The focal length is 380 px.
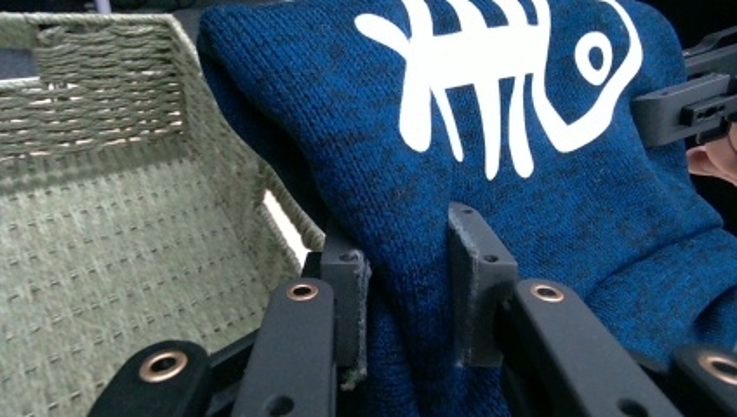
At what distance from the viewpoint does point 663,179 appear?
0.564 ft

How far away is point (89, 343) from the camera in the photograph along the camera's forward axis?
233mm

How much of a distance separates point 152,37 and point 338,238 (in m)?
0.278

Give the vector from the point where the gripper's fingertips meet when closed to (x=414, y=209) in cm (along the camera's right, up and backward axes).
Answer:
(0.1, 0.7, 3.0)

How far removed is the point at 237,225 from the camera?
305 millimetres

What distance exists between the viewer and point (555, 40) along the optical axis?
133 mm

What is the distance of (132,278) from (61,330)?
0.158ft

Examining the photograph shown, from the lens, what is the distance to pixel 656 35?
0.170 meters

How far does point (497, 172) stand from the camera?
117mm

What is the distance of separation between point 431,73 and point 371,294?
2.28 inches

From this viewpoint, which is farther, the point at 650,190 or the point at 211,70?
the point at 650,190

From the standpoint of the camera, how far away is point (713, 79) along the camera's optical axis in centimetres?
16.2

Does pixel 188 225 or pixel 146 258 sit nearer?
pixel 146 258

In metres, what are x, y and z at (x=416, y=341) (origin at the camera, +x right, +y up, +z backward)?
(0.011, -0.030, -0.084)

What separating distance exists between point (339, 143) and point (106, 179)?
0.305 meters

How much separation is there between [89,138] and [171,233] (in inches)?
4.22

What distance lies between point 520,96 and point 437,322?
8.2cm

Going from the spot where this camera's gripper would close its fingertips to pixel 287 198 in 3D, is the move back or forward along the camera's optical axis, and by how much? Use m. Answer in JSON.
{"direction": "forward", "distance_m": 0.094}

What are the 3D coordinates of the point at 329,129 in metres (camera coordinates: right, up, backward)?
(-0.008, 0.016, -0.078)

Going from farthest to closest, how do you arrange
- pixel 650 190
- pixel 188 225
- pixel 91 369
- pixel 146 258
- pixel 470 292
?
1. pixel 188 225
2. pixel 146 258
3. pixel 91 369
4. pixel 650 190
5. pixel 470 292

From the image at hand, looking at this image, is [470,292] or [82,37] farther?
[82,37]

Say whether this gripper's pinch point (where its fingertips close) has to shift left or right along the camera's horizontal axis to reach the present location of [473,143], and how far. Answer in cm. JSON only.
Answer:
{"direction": "right", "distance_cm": 2.1}

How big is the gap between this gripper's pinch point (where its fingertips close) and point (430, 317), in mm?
34

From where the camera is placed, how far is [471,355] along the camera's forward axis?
0.263 ft

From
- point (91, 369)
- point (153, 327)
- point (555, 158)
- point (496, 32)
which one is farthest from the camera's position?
point (153, 327)

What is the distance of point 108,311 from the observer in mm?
247

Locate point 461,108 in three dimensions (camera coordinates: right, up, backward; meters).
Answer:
(0.026, 0.028, -0.105)
